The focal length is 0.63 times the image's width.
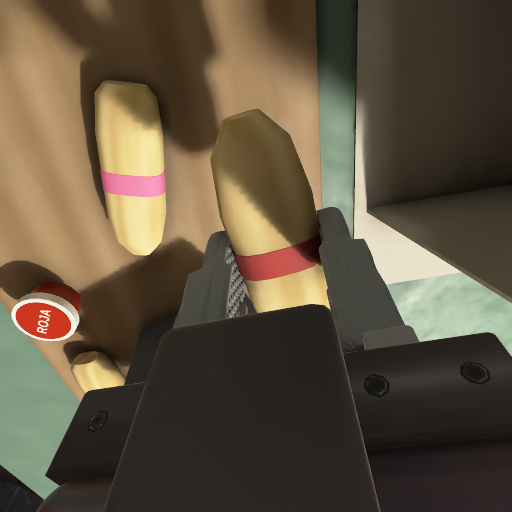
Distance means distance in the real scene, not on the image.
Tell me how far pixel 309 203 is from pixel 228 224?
0.111ft

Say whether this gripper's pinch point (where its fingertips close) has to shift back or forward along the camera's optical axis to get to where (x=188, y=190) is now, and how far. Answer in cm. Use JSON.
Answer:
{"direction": "forward", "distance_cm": 8.5}

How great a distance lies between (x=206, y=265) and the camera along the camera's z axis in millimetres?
132

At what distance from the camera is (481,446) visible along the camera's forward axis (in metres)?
0.052

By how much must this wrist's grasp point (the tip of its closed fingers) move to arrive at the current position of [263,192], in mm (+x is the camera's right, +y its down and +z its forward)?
(-8, -18, -33)

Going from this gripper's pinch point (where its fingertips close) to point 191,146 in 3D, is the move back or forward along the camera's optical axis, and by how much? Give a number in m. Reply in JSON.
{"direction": "forward", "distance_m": 0.068}

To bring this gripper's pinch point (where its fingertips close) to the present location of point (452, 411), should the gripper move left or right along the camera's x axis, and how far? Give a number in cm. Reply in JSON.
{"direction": "right", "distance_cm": 2.3}

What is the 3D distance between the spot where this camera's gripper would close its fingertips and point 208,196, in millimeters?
108

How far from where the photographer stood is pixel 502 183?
26.3 cm

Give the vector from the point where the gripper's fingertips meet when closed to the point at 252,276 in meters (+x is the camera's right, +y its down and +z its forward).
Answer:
(-0.012, 0.015, -0.011)

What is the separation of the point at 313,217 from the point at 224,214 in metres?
0.037

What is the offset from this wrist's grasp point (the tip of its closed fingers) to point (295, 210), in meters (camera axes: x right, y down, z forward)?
(0.005, -0.012, -0.028)

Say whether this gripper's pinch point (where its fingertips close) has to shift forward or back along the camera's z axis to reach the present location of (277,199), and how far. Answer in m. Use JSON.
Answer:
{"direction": "back", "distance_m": 0.032}

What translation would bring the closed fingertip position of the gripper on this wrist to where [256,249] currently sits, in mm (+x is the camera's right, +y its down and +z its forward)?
(-11, 3, -20)

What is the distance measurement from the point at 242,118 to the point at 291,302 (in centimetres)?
8.4

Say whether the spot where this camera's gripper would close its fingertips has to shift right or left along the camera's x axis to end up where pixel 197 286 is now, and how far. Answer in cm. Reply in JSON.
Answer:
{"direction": "left", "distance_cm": 3.2}

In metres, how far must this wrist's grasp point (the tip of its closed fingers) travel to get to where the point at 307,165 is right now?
0.104

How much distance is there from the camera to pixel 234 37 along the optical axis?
192 mm

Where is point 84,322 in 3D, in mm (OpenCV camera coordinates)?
(-163, 63, 310)

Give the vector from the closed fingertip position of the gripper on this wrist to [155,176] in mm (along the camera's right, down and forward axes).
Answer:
(-76, -46, 55)
